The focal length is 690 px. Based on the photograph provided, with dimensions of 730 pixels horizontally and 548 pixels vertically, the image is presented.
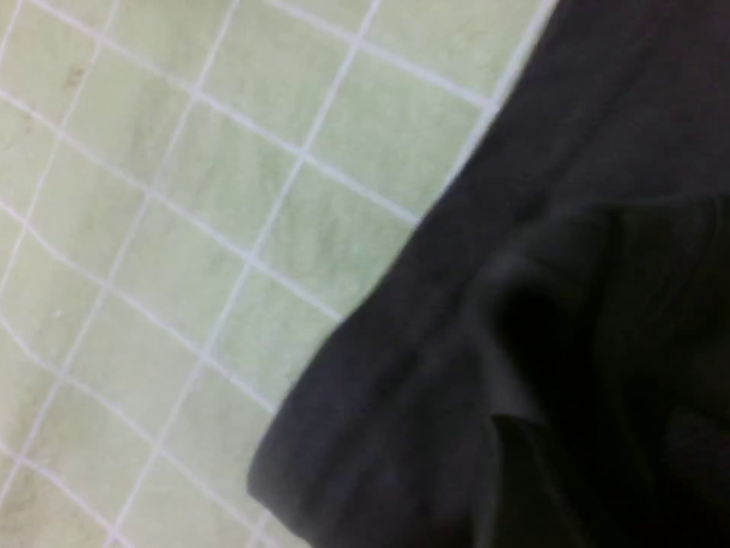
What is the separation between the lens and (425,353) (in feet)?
0.643

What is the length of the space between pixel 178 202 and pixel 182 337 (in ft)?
0.156

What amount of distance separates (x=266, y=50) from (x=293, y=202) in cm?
4.9

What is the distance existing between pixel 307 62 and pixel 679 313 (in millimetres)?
128

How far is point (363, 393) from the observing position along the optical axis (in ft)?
0.668

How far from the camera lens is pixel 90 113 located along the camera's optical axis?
25.7 centimetres

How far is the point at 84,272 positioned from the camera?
261mm

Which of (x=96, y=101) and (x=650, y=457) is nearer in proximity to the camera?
(x=650, y=457)

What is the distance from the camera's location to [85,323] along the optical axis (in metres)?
0.263

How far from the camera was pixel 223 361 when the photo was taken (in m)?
0.234

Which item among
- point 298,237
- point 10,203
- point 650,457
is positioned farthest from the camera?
point 10,203

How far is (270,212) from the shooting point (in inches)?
8.77

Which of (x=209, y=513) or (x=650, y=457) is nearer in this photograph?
(x=650, y=457)

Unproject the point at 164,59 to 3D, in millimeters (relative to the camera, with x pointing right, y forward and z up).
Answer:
(-69, 239, 74)

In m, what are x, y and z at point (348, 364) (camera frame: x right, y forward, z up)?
(-0.005, 0.207, -0.027)

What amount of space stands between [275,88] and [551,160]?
0.091 m

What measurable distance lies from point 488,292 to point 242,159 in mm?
97

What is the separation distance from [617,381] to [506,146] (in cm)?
6.6

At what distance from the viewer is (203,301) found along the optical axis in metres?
0.237

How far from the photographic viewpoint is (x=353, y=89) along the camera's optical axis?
20.6 cm

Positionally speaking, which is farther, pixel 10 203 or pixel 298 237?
pixel 10 203

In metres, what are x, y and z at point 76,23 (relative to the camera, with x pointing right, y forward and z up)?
(-0.108, 0.258, 0.094)

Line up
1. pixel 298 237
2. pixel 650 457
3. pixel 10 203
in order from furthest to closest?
pixel 10 203
pixel 298 237
pixel 650 457
